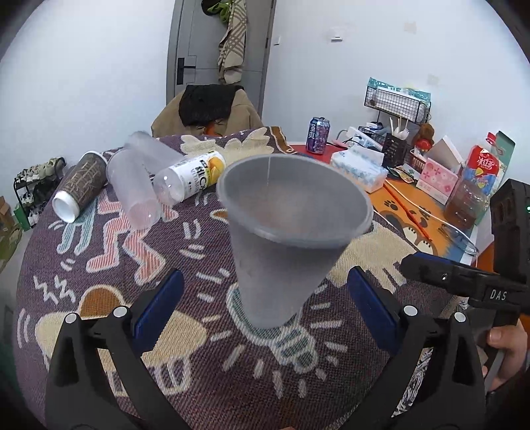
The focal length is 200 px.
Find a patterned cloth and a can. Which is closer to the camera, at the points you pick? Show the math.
Patterned cloth: at (99, 264), depth ~ 20.1 cm
Can: at (318, 135), depth ~ 58.1 cm
Depths: 20.1 < 58.1
Closer: patterned cloth
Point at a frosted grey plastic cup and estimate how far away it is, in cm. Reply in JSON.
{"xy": [285, 238], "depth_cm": 7.6}
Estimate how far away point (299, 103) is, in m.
1.34
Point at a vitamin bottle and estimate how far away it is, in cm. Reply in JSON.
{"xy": [190, 180], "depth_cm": 31.1}
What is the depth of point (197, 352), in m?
0.15
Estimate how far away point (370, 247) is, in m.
0.29
